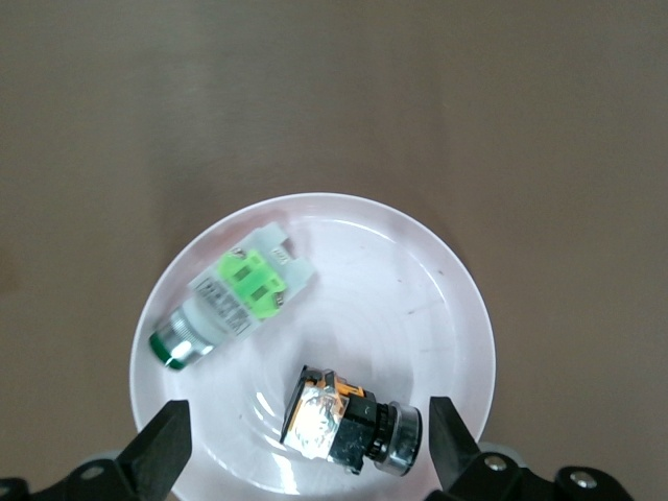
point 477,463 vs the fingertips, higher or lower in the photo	Lower
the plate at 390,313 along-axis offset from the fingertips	0.060 m
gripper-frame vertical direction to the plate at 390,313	Up
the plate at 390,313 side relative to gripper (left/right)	Right
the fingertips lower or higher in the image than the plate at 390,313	Lower
